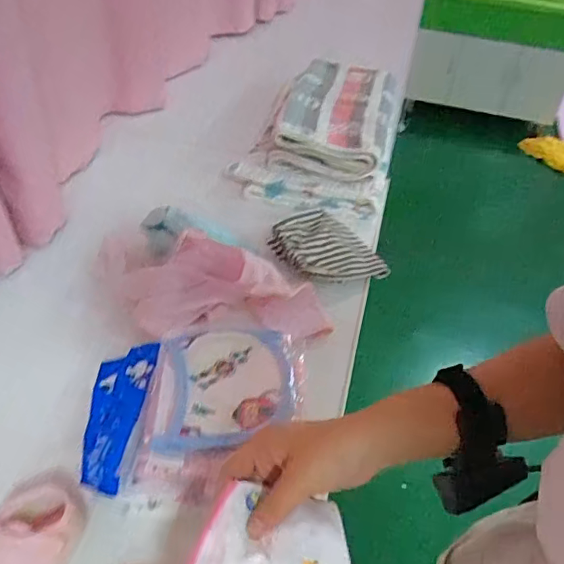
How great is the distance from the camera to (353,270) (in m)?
0.702

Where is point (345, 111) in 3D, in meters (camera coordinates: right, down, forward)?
(0.120, -0.319, 0.940)

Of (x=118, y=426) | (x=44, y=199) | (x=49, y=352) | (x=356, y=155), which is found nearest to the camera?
(x=118, y=426)

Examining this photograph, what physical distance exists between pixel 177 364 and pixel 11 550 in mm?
193

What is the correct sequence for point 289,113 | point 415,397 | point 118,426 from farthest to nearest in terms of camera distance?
point 289,113
point 118,426
point 415,397

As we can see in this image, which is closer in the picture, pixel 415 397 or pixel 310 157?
pixel 415 397

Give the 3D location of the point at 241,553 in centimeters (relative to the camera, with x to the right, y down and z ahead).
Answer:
(-2.6, 17.7, 34.2)

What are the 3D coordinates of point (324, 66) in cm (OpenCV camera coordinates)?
(9.2, -45.8, 106.9)

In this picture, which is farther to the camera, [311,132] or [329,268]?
[311,132]

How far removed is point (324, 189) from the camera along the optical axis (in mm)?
836

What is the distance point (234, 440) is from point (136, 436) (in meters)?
0.092

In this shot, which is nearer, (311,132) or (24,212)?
(24,212)

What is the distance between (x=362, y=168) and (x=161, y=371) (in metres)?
0.494

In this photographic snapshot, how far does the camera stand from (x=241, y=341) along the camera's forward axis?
55.1 cm

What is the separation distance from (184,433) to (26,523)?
0.134m

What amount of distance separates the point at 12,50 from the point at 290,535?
2.046 feet

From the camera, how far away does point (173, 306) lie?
63.1 centimetres

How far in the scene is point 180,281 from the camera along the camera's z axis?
0.627 m

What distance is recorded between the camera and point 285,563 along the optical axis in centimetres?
34.5

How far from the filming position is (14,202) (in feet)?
2.226

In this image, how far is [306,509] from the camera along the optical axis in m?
0.365

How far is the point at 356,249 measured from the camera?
0.739 m

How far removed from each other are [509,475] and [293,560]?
0.572 ft
